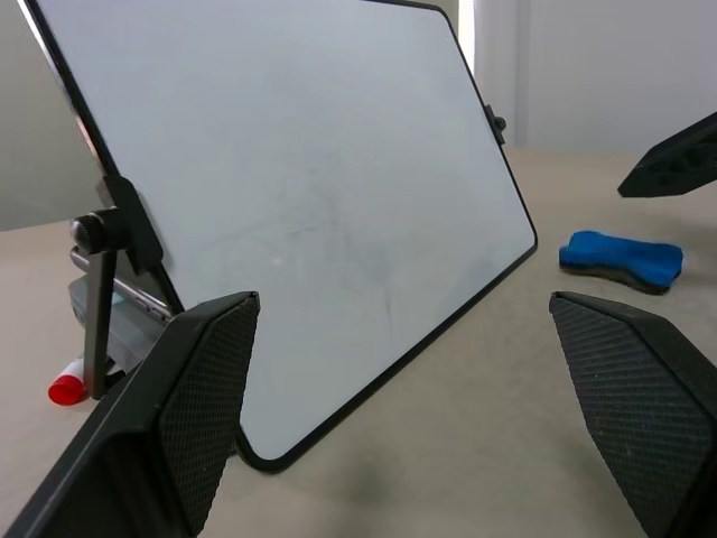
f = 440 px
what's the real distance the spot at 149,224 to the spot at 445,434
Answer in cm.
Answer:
14.8
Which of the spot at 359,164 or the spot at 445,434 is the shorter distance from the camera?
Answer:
spot at 445,434
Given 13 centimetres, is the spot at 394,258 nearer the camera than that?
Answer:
Nope.
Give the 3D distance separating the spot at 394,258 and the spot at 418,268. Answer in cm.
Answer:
1.8
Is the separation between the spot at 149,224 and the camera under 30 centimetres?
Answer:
Yep.
